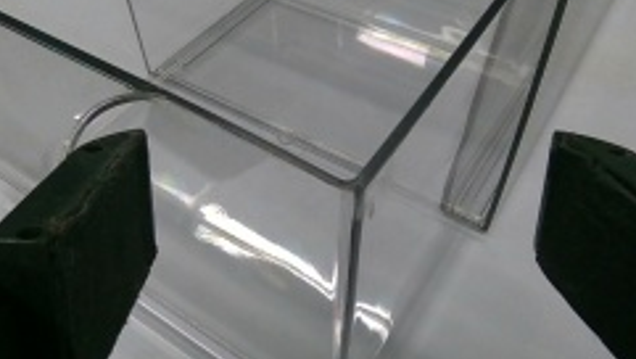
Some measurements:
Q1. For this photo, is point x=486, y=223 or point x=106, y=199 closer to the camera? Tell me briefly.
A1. point x=106, y=199

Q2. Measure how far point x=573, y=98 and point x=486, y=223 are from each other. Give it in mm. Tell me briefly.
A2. Best guess: 85 mm.

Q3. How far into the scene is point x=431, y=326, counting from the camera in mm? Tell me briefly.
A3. 175 mm from the camera.

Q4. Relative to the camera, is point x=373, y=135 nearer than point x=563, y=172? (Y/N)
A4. N

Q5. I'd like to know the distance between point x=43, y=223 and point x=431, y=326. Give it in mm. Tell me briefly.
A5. Just about 132 mm.

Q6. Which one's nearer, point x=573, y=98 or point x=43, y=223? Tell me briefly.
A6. Looks like point x=43, y=223.

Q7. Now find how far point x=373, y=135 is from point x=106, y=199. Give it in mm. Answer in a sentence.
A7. I get 158 mm.

